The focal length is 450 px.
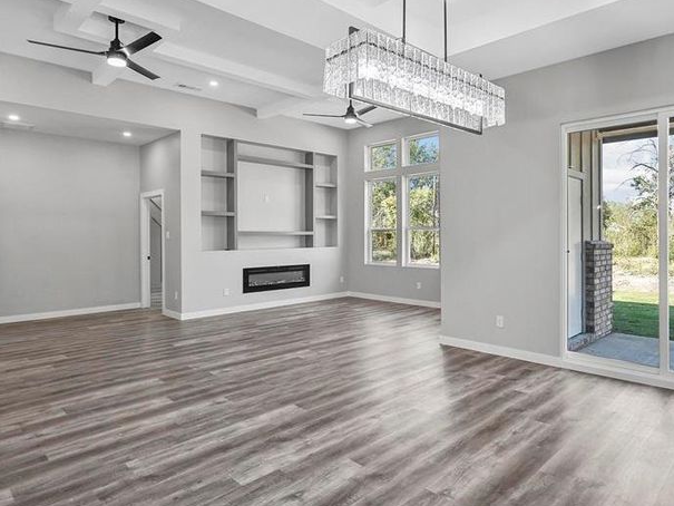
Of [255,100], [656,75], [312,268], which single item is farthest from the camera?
[312,268]

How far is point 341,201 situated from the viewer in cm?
943

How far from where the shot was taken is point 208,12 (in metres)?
4.34

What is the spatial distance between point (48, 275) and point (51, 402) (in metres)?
4.64

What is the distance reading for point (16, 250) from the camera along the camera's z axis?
738 centimetres

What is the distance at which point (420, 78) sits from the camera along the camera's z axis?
2.60 m

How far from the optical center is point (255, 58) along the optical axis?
5.47 m

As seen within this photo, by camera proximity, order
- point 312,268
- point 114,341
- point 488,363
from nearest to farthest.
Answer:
1. point 488,363
2. point 114,341
3. point 312,268

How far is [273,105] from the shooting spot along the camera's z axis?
7.47 metres

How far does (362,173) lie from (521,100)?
4.85 metres

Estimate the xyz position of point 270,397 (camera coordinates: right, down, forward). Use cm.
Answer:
(-52, 116, 377)

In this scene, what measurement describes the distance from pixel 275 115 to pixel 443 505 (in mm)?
6708

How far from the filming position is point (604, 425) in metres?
3.05

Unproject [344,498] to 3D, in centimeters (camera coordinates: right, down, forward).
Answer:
(5, 122, 233)

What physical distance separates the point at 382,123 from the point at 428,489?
290 inches

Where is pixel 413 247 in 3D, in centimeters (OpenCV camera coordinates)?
(148, -11, 848)

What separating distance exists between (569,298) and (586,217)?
806mm

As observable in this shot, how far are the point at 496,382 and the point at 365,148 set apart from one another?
612 cm

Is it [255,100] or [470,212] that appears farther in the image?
[255,100]

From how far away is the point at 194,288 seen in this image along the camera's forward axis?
24.2 feet

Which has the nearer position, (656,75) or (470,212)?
(656,75)

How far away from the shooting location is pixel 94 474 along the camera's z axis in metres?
2.67

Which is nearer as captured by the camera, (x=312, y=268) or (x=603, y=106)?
(x=603, y=106)
